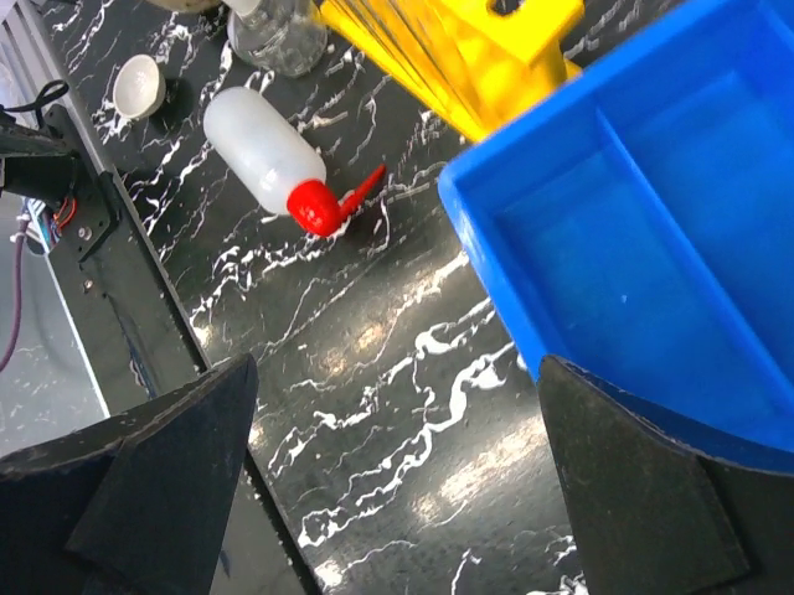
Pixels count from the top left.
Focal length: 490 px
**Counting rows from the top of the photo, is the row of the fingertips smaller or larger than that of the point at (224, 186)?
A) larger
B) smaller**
A

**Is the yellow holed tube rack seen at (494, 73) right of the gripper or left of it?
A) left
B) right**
B

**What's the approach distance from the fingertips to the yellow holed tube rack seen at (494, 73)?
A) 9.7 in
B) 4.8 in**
A

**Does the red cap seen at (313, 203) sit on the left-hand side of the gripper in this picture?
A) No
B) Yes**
B

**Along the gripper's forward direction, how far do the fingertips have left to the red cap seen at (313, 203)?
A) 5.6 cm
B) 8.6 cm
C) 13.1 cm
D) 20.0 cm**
D

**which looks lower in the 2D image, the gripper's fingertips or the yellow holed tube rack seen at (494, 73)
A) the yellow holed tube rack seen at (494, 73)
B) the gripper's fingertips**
B

